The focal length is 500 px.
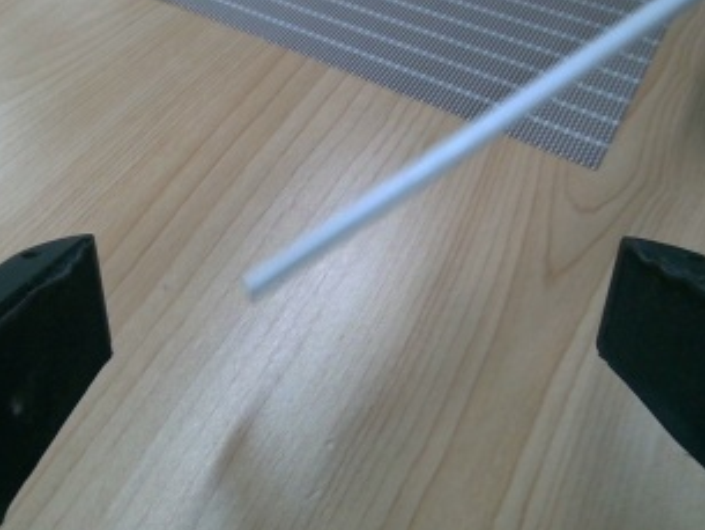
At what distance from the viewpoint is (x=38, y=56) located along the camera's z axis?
0.704 ft

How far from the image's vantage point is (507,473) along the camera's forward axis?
0.134 meters

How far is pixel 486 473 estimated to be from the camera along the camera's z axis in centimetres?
13.4

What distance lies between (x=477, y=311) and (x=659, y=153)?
0.304ft

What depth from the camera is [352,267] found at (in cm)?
16.3

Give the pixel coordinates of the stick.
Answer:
(387, 202)

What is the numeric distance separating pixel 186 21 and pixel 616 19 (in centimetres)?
18.8

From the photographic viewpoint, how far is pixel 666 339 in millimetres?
76

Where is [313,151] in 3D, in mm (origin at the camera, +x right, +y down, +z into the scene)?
(-15, -42, 186)

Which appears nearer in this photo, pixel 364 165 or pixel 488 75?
pixel 364 165

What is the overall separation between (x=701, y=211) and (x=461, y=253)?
0.081m

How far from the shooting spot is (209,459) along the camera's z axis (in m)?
0.136

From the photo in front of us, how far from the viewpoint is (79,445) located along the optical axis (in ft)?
0.451

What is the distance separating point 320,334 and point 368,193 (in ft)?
0.178

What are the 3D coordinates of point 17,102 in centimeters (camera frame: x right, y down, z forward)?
(-14.1, -6.8, 20.1)

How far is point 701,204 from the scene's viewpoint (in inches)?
6.79

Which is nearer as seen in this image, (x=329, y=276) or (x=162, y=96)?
(x=329, y=276)

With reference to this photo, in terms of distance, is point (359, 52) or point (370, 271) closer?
point (370, 271)
